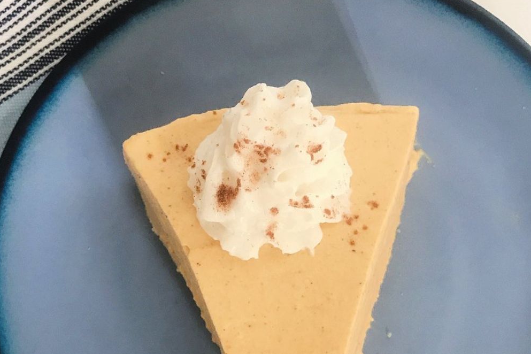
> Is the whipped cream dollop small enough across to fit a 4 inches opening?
yes
